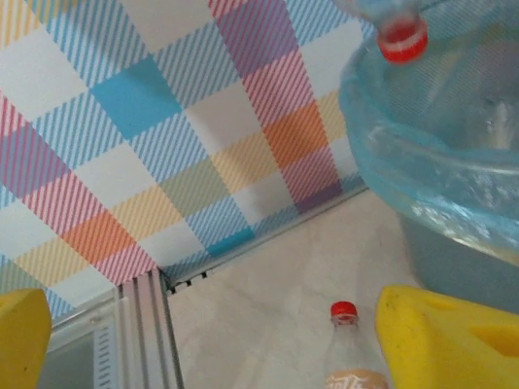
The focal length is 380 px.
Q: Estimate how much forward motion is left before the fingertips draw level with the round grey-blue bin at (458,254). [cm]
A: 20.7 centimeters
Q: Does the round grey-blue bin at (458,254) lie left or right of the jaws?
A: right
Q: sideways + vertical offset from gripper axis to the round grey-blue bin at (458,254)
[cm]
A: 22.9 centimeters to the right / 15.5 centimeters down
